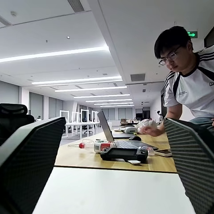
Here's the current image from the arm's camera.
Q: Relative to the camera, is the surface at 51,121 farther off than the wooden desk near 77,158?
A) Yes
B) No
A: B
Q: Relative to the camera, is the open laptop near 109,131 farther off than the dark handheld controller near 124,154?
A) Yes
B) No
A: A
Q: Relative to the camera, is the surface at 75,193 farther off than the surface at 207,66?
A) No
B) Yes
A: A
